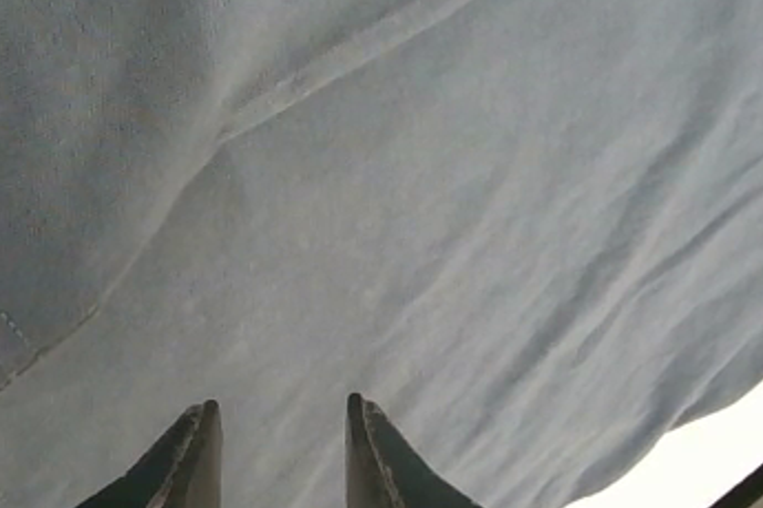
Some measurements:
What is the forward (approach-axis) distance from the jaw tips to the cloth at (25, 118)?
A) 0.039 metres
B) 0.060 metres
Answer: A) 0.039 metres
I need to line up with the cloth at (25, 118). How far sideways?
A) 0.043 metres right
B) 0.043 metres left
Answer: B) 0.043 metres left
